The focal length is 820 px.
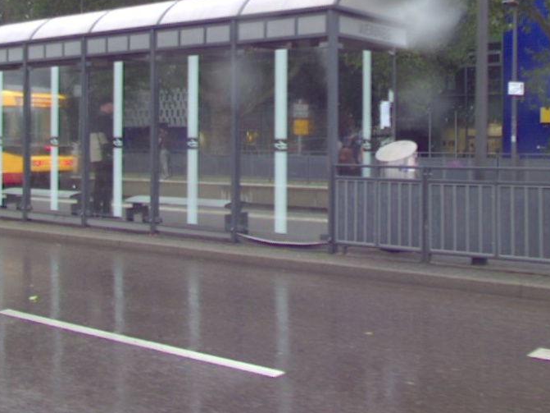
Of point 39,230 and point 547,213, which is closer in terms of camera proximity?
point 547,213

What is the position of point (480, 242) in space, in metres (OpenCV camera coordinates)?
(1.97, 0.32, 8.17)

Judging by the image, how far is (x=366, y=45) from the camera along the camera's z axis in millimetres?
10748

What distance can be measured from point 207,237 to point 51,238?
7.67ft

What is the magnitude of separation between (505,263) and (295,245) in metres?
2.34

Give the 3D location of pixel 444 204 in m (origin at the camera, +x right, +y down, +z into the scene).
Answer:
(1.66, -0.04, 8.32)

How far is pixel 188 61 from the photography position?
12541mm

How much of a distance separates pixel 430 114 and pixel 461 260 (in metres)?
36.1

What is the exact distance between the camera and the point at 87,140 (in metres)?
11.5

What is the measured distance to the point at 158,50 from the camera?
34.3 feet

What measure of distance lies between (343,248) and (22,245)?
466cm

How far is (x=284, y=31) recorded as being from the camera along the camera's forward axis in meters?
9.31

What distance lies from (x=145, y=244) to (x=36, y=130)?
3120mm

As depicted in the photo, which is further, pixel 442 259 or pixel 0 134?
pixel 0 134

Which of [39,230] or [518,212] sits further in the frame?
[39,230]

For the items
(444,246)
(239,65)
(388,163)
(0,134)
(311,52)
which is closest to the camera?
(444,246)

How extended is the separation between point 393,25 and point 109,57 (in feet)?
12.7

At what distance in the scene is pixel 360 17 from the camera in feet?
30.7

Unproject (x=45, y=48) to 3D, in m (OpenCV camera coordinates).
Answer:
(-3.43, -2.29, 11.83)

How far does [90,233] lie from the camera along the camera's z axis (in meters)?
11.2

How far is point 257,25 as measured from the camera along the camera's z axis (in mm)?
9528

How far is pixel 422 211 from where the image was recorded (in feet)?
27.5

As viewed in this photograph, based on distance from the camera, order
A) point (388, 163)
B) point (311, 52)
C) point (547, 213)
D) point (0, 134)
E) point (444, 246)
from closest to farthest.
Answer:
point (547, 213) < point (444, 246) < point (388, 163) < point (311, 52) < point (0, 134)
